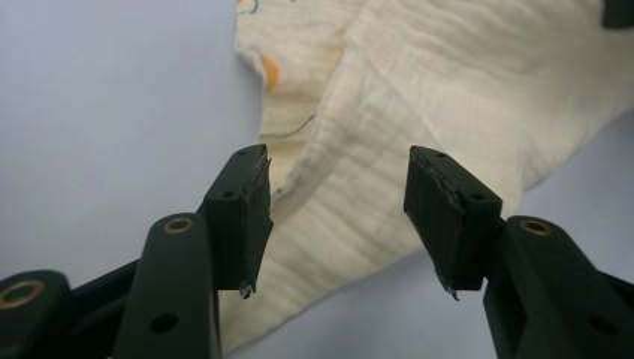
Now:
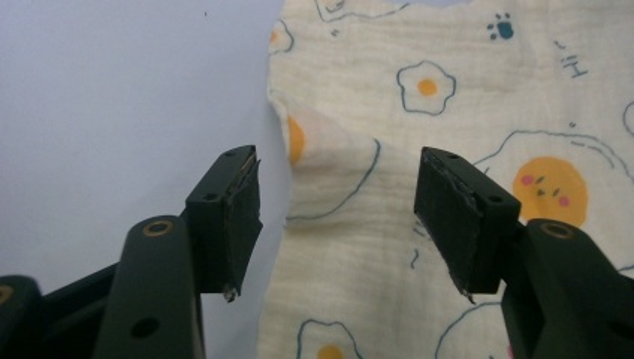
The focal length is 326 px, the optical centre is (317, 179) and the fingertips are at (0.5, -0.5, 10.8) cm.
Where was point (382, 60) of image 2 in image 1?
[333, 23]
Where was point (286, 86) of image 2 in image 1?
[252, 41]
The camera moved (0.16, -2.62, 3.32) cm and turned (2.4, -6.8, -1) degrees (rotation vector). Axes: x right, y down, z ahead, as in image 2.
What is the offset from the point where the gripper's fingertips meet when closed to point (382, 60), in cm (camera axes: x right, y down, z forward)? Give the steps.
Match in image 1: (333, 23)
Lens distortion: small
With the camera's turn undone = (333, 23) rotated by (-2.4, 6.8, 1) degrees = (374, 38)
Disparity in y = 38 − 60 = -22 px
Pixels from centre = 38 − 179 = -141 px
Depth = (focal length × move down − pixels from centre × move ahead) / disparity = (326 × (-2.62) − (-141) × 3.32) / (-22) = (-854.12 − (-468.12)) / (-22) = -386 / (-22) = 17.5 cm
Right of the camera = (x − centre x) × depth / focal length = (382 − 317) × 17.5 / 326 = 3.5 cm
Down from the camera = (y − centre y) × depth / focal length = (60 − 179) × 17.5 / 326 = -6.4 cm
Offset = (right, down, depth) − fingertips = (3.5, -6.4, 17.5) − (0.5, -0.5, 10.8) = (3.0, -5.9, 6.7) cm
Between the fingers? no
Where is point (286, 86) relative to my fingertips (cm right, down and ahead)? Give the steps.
Match in image 1: (252, 41)
Lens distortion: small
With the camera's turn undone = (252, 41) rotated by (-2.4, 6.8, 1) degrees = (294, 58)
Disparity in y = 58 − 86 = -28 px
Pixels from centre = 58 − 179 = -121 px
Depth = (focal length × move down − pixels from centre × move ahead) / disparity = (326 × (-2.62) − (-121) × 3.32) / (-28) = (-854.12 − (-401.72)) / (-28) = -452.4 / (-28) = 16.2 cm
Right of the camera = (x − centre x) × depth / focal length = (286 − 317) × 16.2 / 326 = -1.5 cm
Down from the camera = (y − centre y) × depth / focal length = (86 − 179) × 16.2 / 326 = -4.6 cm
Offset = (right, down, depth) − fingertips = (-1.5, -4.6, 16.2) − (0.5, -0.5, 10.8) = (-2.0, -4.1, 5.4) cm
Between the fingers? no
